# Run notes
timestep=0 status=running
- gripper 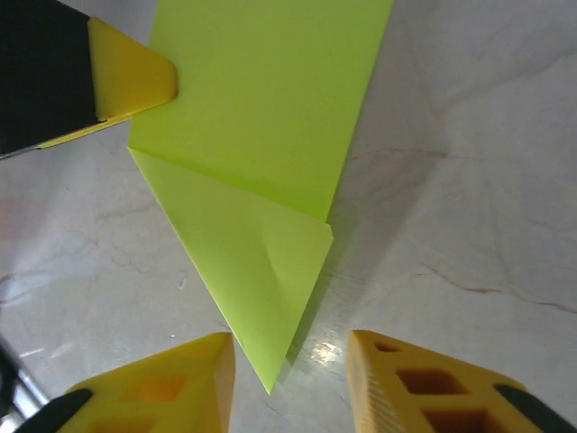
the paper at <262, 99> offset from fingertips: Left by 12 mm, up by 49 mm, forward by 102 mm.
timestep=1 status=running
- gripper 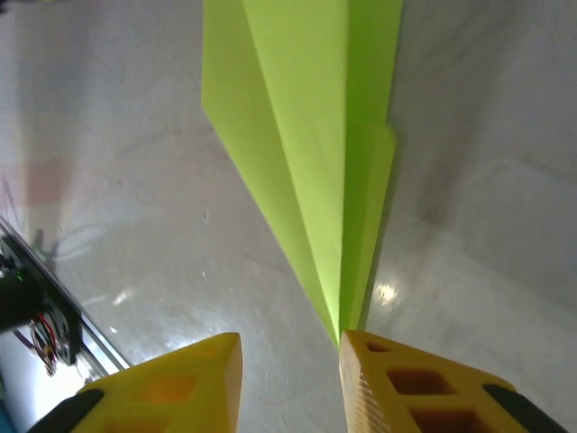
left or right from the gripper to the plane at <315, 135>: Right.
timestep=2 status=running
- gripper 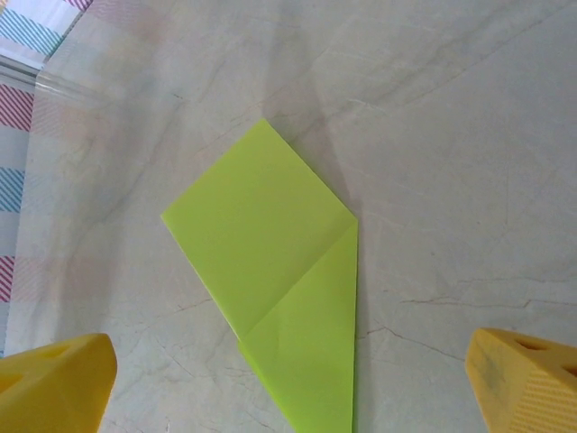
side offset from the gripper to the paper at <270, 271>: Left by 10 mm.
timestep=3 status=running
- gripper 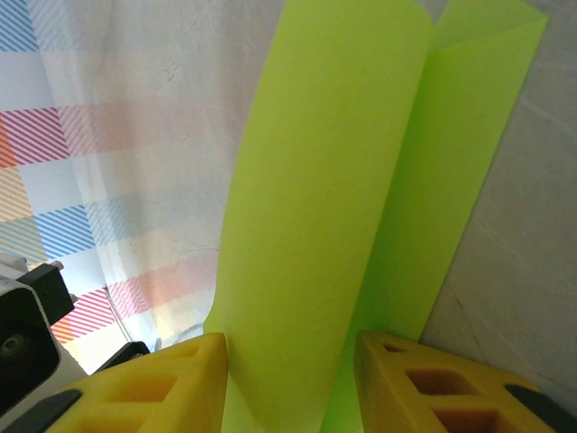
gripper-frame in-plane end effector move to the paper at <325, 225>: Right by 7 mm, up by 38 mm.
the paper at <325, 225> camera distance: 74 mm.
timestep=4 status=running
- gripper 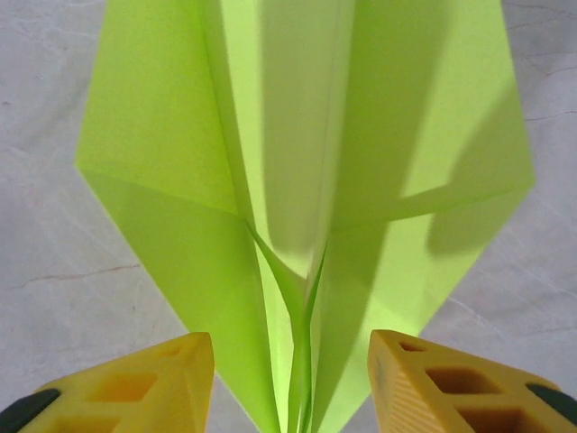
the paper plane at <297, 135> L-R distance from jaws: Right by 2 mm.
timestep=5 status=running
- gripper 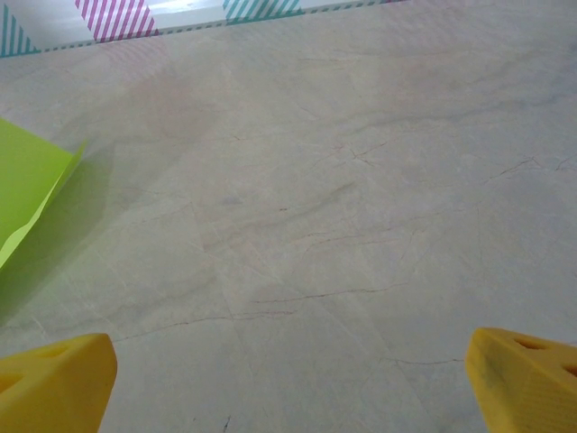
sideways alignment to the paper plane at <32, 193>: Left by 171 mm.
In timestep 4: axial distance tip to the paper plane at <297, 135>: 34 mm.
